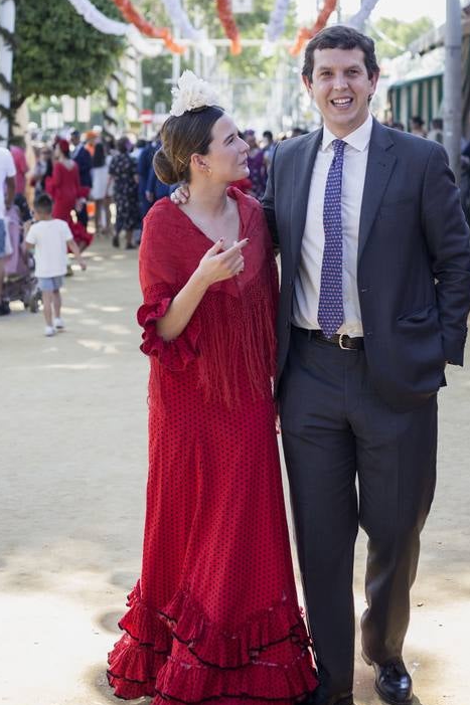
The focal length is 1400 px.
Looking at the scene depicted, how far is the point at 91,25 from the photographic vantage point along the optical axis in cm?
2539

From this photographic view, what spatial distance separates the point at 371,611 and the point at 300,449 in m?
0.59

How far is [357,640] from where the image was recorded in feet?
16.2

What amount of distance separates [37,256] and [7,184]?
6.44ft

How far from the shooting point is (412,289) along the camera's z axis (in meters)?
4.06

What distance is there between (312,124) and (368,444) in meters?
70.8

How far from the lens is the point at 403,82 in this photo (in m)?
30.9

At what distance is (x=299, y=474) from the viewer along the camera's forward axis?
420 cm

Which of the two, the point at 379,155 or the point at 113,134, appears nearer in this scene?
the point at 379,155

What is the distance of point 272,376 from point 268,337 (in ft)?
0.42

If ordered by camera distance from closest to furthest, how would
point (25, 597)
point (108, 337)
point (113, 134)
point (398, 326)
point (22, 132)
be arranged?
point (398, 326) < point (25, 597) < point (108, 337) < point (22, 132) < point (113, 134)

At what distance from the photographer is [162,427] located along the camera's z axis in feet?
13.7

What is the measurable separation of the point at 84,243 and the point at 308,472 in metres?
16.1

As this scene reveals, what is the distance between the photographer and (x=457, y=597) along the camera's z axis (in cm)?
529

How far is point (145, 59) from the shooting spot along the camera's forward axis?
241 ft

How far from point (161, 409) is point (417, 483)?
2.60 feet

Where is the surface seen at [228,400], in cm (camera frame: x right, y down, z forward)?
(-2, 14, 412)

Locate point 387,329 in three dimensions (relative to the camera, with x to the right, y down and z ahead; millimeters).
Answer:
(435, -66, 3976)

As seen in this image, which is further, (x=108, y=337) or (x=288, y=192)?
(x=108, y=337)

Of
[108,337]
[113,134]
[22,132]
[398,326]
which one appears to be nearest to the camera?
[398,326]

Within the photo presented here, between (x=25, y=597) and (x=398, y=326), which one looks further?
(x=25, y=597)

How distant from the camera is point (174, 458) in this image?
13.7 ft

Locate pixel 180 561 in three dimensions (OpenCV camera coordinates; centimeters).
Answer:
(-17, 64, 425)
